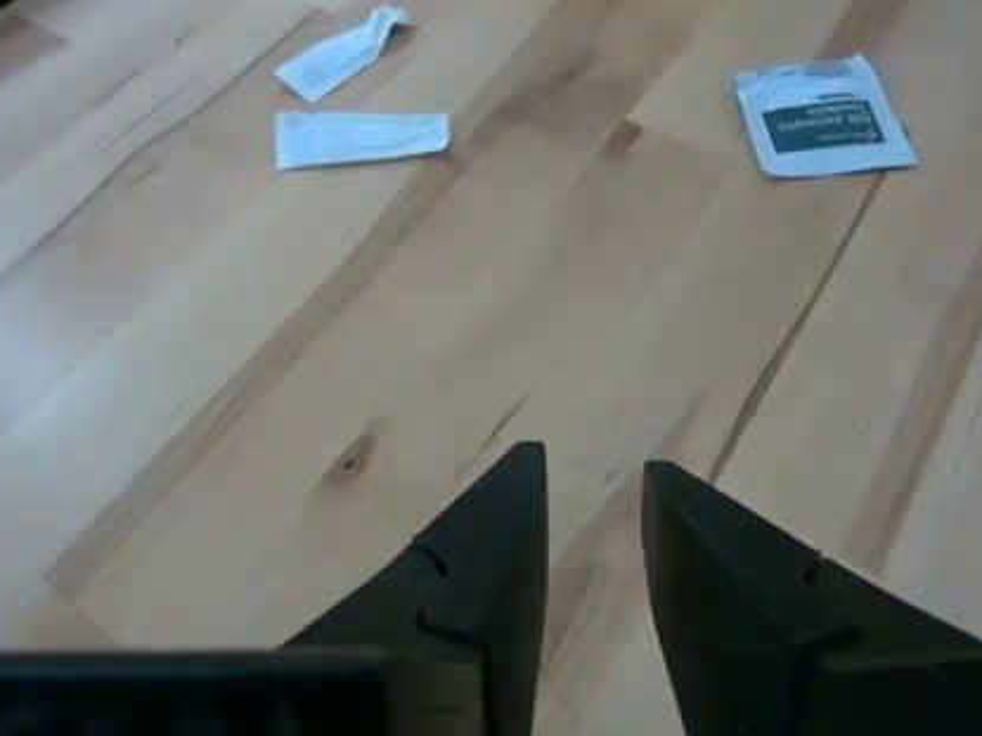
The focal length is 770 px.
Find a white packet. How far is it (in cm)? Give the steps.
Position in the image: (819, 114)
Edges: (749, 130), (890, 110)
Size in the image = √((890 - 749)² + (130 - 110)²) = 142 px
Physical size ≈ 5.0 cm
Depth = focal length · physical size / size in the image = 770 · 5.0 / 142 = 27.1 cm
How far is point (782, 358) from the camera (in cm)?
21.2
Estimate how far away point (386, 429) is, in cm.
20.6
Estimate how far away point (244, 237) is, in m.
0.25
